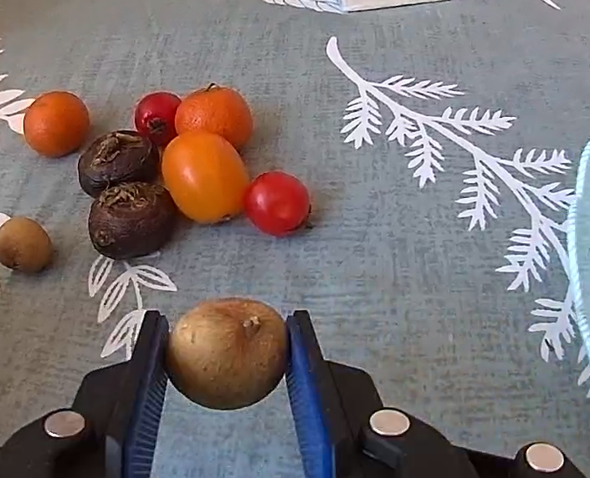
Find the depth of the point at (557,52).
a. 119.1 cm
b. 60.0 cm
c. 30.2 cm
c.
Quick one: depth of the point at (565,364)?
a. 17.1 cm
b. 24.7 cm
a.
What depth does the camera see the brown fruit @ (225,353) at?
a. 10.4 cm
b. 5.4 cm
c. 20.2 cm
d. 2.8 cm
a.
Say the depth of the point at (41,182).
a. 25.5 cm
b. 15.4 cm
a.
